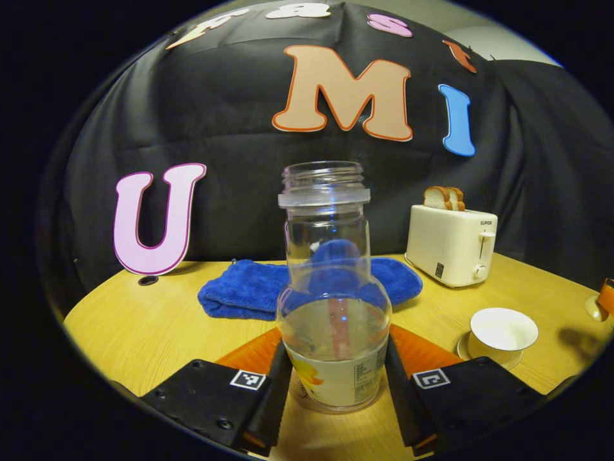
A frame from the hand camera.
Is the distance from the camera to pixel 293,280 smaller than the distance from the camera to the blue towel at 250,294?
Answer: Yes
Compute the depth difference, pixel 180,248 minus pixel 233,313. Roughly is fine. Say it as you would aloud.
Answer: Fourteen centimetres
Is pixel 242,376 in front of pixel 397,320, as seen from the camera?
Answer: Yes
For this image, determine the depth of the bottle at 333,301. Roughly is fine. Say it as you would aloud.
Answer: Eight centimetres
